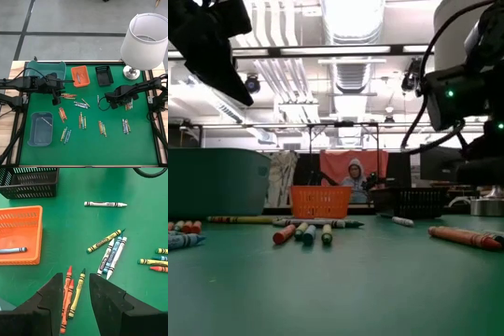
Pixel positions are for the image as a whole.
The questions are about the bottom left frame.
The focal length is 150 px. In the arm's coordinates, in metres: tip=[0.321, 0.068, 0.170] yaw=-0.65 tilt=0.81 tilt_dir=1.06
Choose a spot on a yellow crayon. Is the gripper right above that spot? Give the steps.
Yellow crayon: pixel (77, 295)
Where the gripper would land: (83, 307)
Offset right in the picture ≈ -0.009 m
Offset up in the picture ≈ 0.020 m
Picture right, in the arm's axes = (cos(yaw), sin(yaw)) = (cos(-0.65), sin(-0.65)) = (0.796, -0.605)
Picture up, in the arm's axes = (-sin(yaw), cos(yaw)) = (0.605, 0.796)
Move = offset right × picture right + offset up × picture up = -0.009 × (0.796, -0.605) + 0.020 × (0.605, 0.796) = (0.005, 0.021) m
New position = tip + move = (0.321, 0.068) + (0.005, 0.021) = (0.326, 0.089) m
Length of the move = √(0.005² + 0.021²) = 0.022 m
Lined up (within 0.02 m)? 0.022 ≥ 0.02, so no
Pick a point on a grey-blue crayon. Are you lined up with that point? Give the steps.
Grey-blue crayon: pixel (6, 250)
Where the gripper would land: (83, 307)
Offset right in the picture ≈ -0.153 m
Offset up in the picture ≈ 0.114 m
Picture right, in the arm's axes = (cos(yaw), sin(yaw)) = (cos(-0.65), sin(-0.65)) = (0.796, -0.605)
Picture up, in the arm's axes = (-sin(yaw), cos(yaw)) = (0.605, 0.796)
Move = offset right × picture right + offset up × picture up = -0.153 × (0.796, -0.605) + 0.114 × (0.605, 0.796) = (-0.053, 0.183) m
New position = tip + move = (0.321, 0.068) + (-0.053, 0.183) = (0.268, 0.251) m
Length of the move = √((-0.053)² + 0.183²) = 0.191 m
Lined up (within 0.02 m)? 0.191 ≥ 0.02, so no
